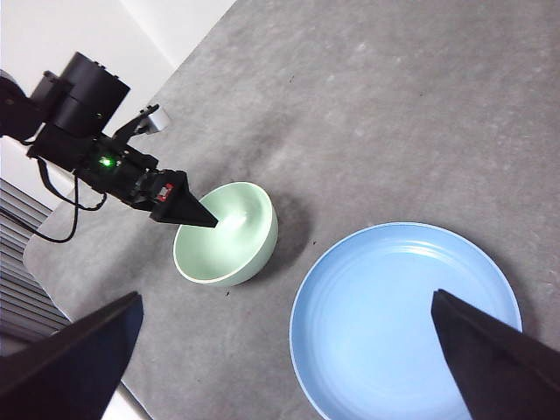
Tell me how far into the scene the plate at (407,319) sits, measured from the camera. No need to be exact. Roughly 37 centimeters.
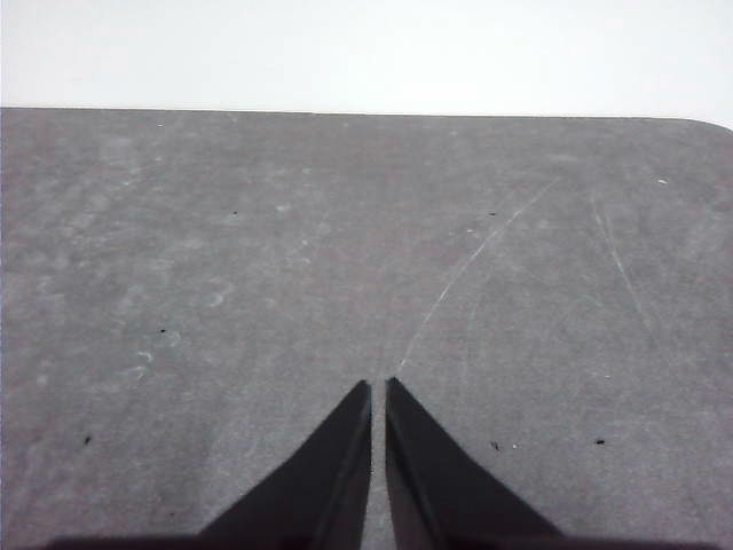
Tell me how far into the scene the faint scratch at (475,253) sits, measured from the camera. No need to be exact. Roughly 41 centimeters.
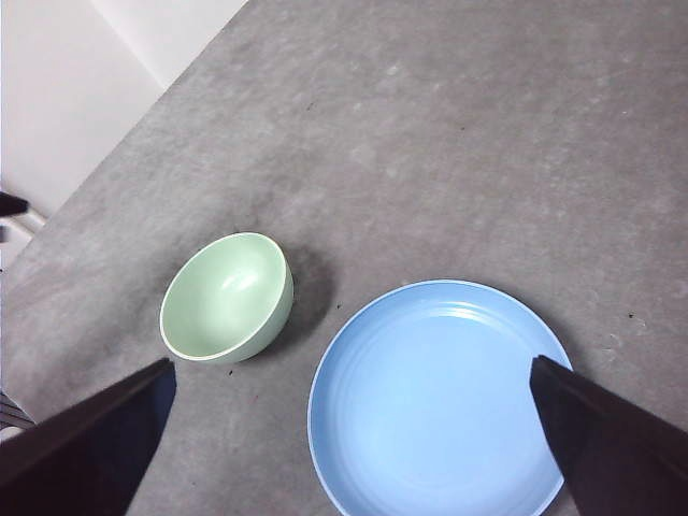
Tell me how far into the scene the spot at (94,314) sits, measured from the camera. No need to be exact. Roughly 60 centimeters.
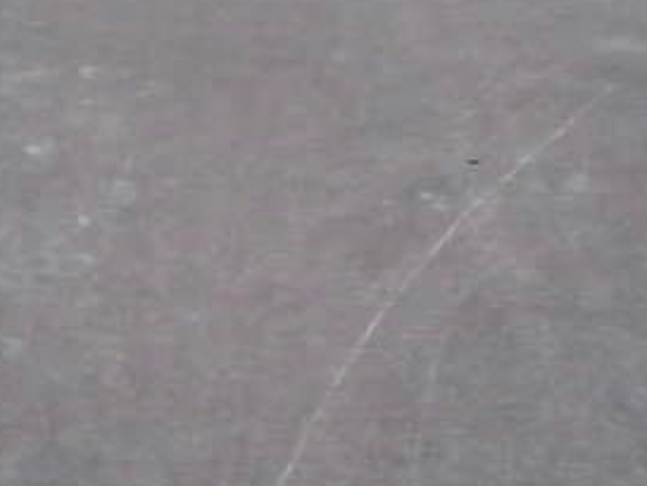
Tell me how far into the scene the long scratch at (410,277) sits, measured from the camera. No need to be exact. Roughly 39 centimeters.
